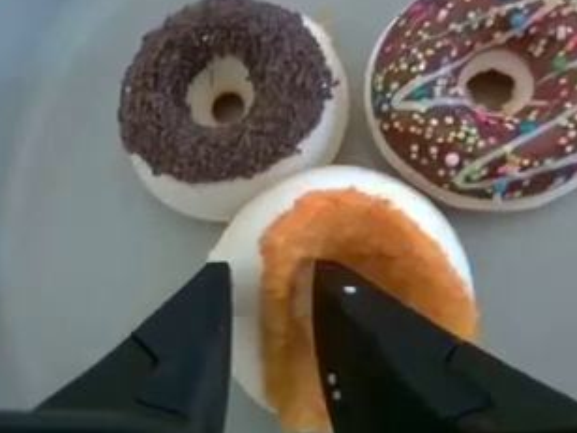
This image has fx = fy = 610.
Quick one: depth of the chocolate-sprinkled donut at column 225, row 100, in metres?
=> Depth: 0.14 metres.
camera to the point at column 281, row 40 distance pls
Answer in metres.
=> Estimated at 0.13 metres.
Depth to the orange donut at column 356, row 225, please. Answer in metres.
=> Around 0.11 metres.
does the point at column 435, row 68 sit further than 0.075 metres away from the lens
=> Yes.
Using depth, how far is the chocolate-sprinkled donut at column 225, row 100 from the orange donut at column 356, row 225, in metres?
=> They're about 0.04 metres apart.
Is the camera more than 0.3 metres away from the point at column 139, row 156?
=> No.
